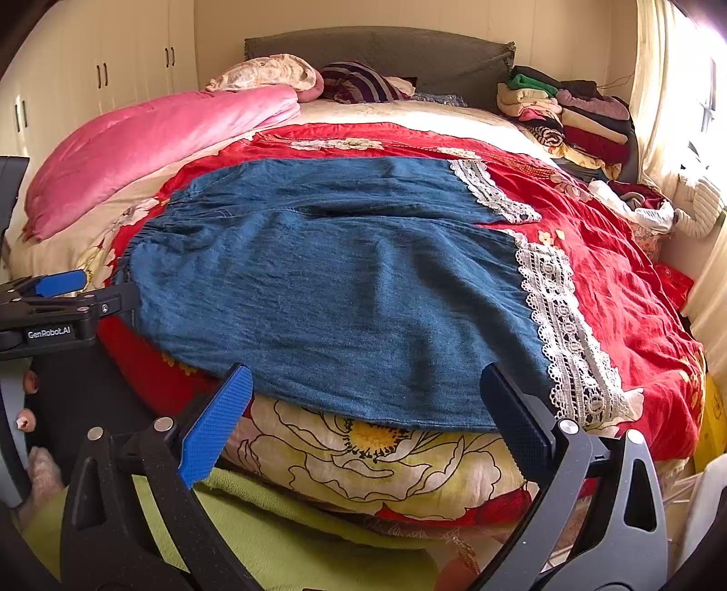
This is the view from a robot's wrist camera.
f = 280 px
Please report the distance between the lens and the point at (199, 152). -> I'd say 65.8 cm.
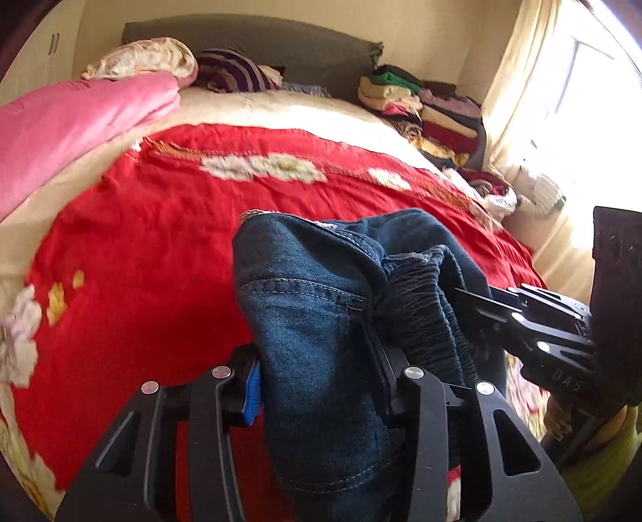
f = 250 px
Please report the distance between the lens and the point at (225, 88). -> I'd say 103.6 cm.
